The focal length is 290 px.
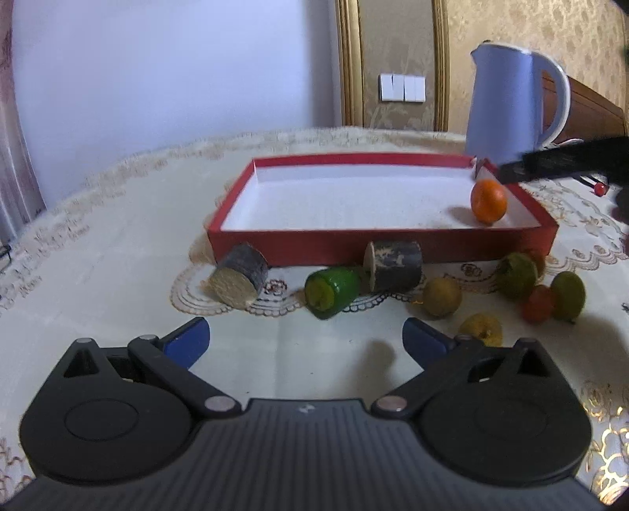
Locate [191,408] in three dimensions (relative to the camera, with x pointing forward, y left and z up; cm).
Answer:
(6.0, 2.8, -3.9)

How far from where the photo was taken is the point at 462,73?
2.845 feet

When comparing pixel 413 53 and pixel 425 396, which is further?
pixel 413 53

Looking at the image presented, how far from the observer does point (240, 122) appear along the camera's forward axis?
893 millimetres

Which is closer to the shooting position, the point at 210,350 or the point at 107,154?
the point at 210,350

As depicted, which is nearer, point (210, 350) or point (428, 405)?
point (428, 405)

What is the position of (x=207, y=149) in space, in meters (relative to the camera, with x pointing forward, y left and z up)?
(0.566, 0.209, 0.206)

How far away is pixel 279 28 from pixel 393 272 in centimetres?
92.9

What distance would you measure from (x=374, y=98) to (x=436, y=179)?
62.5 centimetres

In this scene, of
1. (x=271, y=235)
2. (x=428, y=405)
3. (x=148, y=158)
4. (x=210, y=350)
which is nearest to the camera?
(x=428, y=405)

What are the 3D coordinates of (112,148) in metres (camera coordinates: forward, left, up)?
(0.824, 0.687, 0.351)

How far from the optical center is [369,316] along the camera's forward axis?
0.183 m

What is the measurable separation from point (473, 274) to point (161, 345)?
0.219 m

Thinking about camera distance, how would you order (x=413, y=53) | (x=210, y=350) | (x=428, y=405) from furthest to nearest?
1. (x=413, y=53)
2. (x=210, y=350)
3. (x=428, y=405)

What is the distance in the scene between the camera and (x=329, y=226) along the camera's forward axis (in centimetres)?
27.4

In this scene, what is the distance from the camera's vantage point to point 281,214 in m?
0.300

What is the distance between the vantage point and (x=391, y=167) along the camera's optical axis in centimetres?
36.2

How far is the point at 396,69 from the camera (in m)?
0.800

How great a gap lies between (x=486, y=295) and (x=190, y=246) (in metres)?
0.259

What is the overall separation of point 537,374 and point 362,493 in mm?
70

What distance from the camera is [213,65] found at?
77.5 cm

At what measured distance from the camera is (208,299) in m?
0.201

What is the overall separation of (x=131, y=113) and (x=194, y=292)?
911mm
